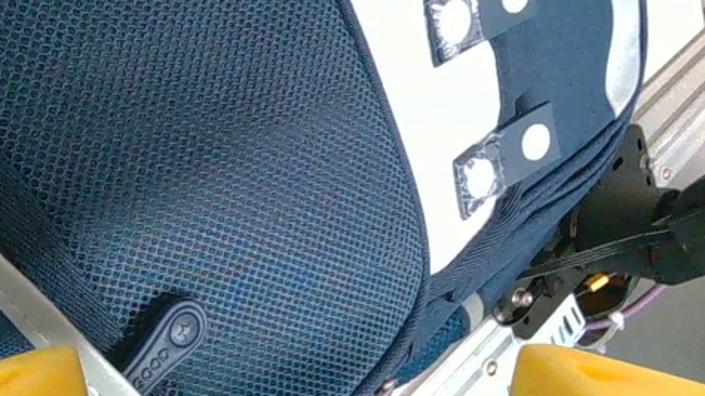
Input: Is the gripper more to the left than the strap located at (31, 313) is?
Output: no
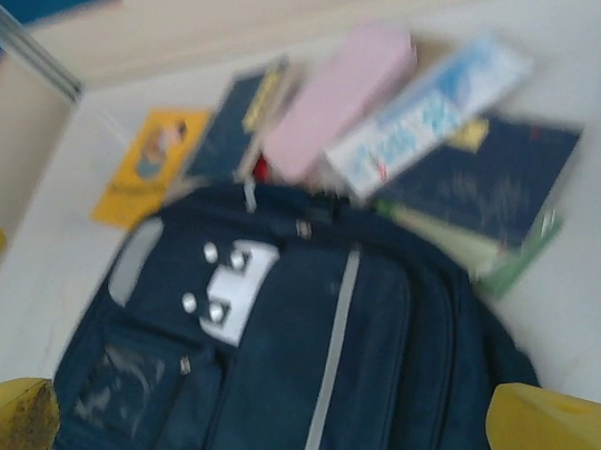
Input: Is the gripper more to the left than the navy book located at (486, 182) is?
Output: yes
